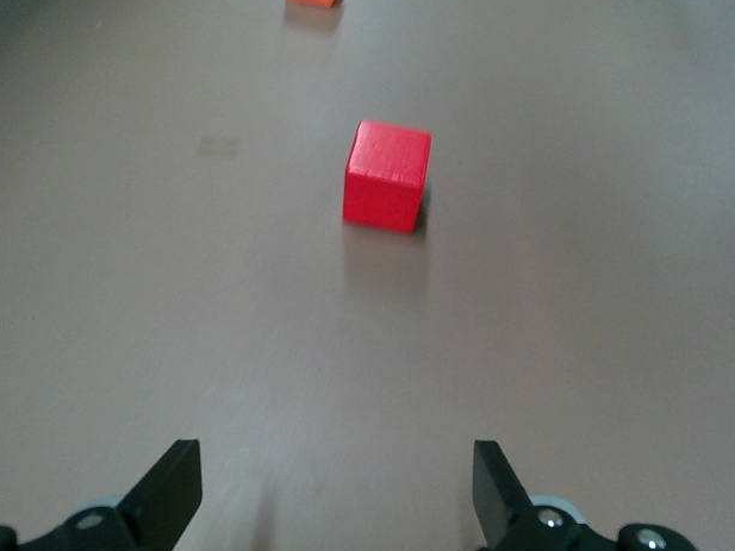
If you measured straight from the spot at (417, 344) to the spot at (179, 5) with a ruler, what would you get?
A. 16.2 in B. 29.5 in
A.
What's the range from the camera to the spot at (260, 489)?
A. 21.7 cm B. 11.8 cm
A.
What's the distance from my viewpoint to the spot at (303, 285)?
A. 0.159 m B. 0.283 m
B.
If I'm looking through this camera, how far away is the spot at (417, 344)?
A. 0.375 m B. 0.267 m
B.
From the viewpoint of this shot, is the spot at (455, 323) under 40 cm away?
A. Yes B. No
A.
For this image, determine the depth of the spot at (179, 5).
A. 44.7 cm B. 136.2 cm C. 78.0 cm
A.
